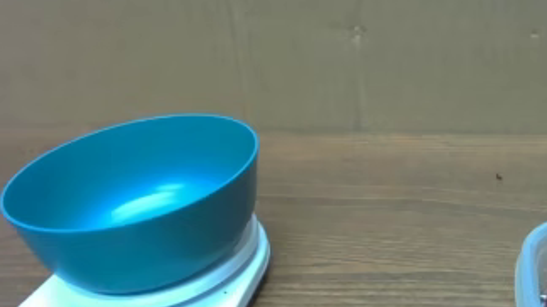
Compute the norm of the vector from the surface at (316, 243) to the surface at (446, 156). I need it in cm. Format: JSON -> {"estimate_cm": 19.3}
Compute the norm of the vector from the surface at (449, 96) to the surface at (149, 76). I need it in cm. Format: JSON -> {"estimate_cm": 37.9}
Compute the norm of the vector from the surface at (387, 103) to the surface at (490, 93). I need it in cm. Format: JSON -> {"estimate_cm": 11.7}
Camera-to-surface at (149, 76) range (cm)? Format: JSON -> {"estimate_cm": 73.0}
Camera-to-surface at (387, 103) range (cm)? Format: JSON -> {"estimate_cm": 62.3}
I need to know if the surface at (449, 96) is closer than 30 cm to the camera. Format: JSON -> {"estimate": false}
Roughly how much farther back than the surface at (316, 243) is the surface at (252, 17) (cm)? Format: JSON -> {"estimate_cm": 19.4}
